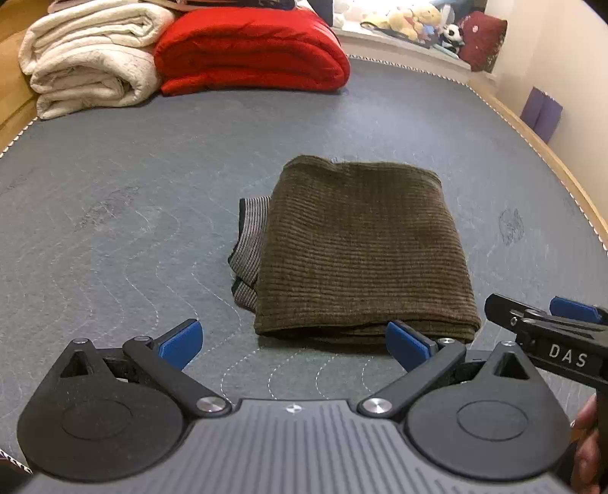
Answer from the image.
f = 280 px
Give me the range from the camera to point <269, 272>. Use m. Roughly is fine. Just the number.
0.27
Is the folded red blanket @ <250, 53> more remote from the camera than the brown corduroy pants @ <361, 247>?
Yes.
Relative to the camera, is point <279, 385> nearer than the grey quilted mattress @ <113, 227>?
Yes.
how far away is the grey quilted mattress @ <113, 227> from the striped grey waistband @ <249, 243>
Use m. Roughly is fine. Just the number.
0.21
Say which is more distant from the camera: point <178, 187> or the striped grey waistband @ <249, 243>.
point <178, 187>
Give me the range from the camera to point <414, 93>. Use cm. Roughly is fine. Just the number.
87
